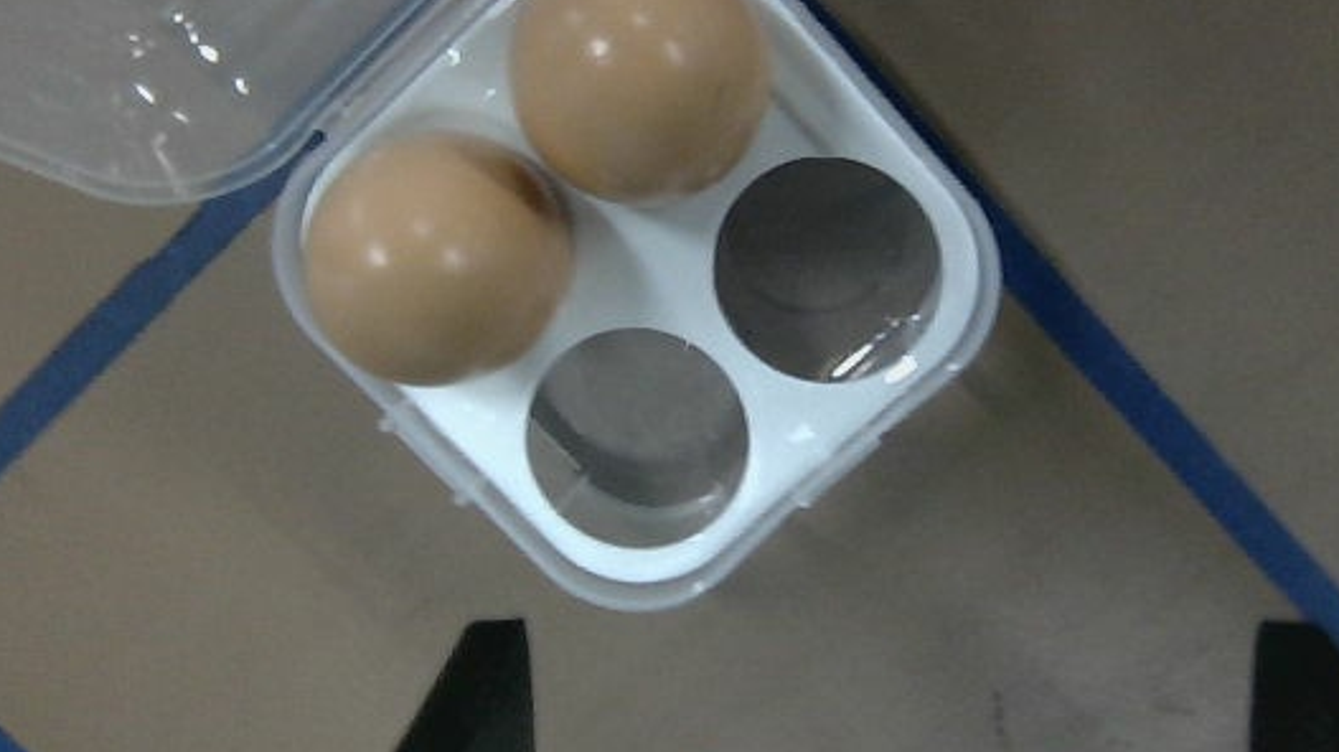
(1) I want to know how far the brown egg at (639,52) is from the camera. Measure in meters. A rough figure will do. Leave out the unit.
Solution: 0.17
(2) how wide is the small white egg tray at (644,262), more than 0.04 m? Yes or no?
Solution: Yes.
